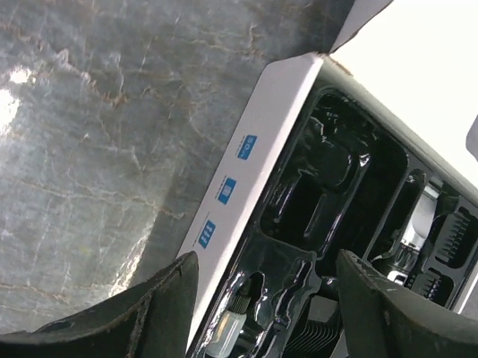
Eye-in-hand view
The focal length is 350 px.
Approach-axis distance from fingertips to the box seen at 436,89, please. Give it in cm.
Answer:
Around 13.5 centimeters
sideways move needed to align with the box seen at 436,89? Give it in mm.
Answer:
Right 113 millimeters
